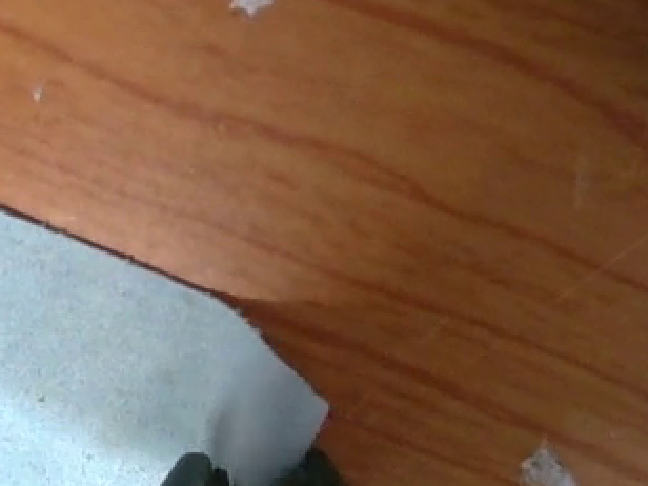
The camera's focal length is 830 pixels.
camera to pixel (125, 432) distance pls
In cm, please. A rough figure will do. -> 10 cm
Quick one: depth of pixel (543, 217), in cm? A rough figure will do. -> 8 cm
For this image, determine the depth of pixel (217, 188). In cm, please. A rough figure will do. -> 9 cm
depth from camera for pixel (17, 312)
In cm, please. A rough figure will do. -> 10 cm
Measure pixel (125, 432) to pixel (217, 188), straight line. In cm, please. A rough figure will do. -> 3 cm
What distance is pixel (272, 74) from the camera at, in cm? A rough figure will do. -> 8 cm
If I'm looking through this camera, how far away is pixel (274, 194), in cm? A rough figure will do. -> 9 cm
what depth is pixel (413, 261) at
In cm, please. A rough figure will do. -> 9 cm
